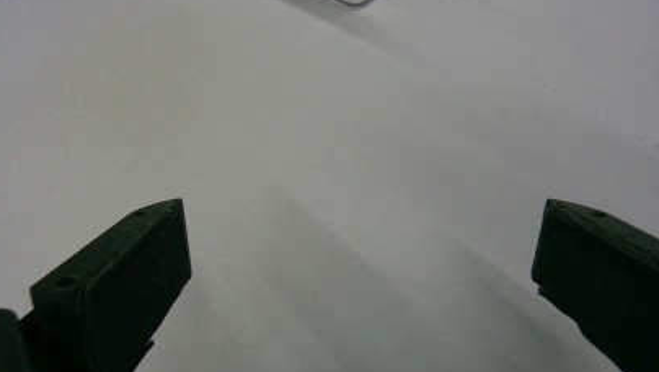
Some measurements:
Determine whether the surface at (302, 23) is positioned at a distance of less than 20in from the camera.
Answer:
yes
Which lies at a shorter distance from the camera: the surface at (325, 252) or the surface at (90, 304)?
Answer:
the surface at (90, 304)
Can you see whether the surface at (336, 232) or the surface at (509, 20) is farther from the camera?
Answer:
the surface at (509, 20)
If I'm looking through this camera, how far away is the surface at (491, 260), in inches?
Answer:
roughly 5in
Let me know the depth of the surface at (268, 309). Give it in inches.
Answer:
roughly 5in
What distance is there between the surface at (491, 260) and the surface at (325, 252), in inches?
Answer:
roughly 2in
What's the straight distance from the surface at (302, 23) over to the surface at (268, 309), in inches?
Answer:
roughly 6in
